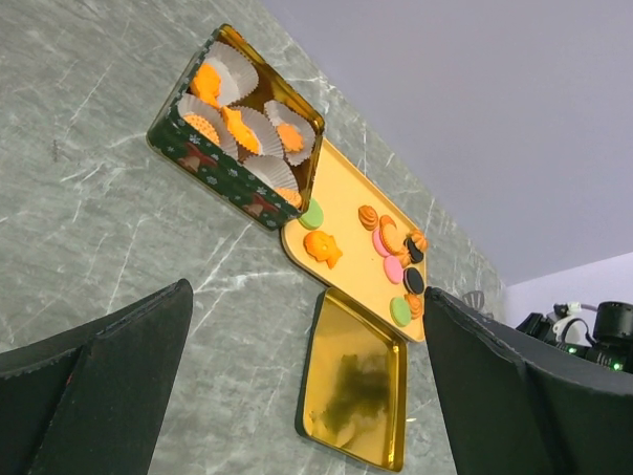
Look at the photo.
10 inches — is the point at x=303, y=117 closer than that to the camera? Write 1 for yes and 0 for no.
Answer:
0
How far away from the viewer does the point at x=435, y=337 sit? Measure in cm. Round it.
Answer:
13 centimeters.
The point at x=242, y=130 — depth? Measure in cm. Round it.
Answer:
46 centimeters.
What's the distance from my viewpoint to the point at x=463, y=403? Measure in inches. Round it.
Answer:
4 inches.
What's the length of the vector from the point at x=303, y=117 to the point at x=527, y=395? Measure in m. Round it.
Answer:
0.51 meters.
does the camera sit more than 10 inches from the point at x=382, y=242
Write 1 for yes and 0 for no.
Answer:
1
